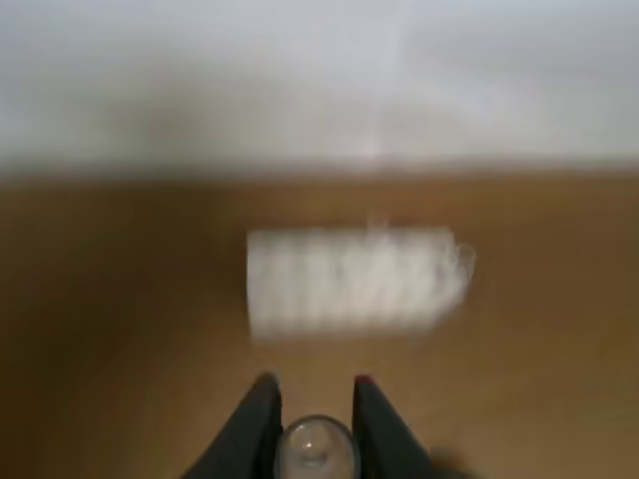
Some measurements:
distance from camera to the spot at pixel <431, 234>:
50.1cm
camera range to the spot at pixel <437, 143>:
47.6cm
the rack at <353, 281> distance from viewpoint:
36.6cm
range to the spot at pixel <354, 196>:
51.3cm
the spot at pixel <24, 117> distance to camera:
39.1cm
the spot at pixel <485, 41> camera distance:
36.1cm
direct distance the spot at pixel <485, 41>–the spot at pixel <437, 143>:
13.0cm
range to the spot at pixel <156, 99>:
38.5cm
